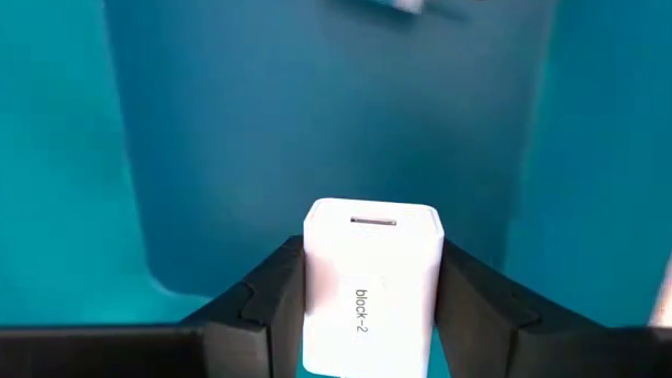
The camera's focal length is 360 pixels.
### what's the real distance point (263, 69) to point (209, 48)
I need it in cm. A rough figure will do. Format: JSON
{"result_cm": 2}

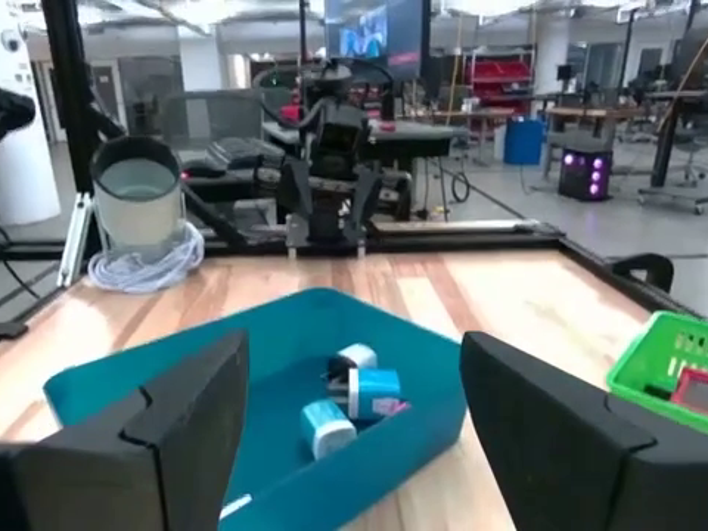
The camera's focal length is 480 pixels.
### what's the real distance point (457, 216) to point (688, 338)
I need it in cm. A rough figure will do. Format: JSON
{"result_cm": 370}

